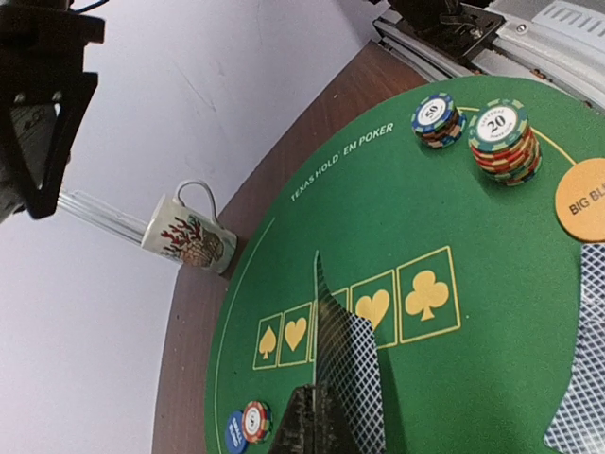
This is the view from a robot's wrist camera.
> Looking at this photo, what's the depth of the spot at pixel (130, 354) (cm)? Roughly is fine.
approximately 58 cm
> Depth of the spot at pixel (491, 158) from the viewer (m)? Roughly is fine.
approximately 0.16 m
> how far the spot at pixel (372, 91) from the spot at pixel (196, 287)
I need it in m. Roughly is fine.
approximately 0.48 m
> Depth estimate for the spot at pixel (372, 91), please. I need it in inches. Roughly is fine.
approximately 14 in
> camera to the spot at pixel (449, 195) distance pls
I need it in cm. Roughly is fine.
approximately 21 cm
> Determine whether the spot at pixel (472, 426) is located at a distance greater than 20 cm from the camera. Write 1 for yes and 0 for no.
0
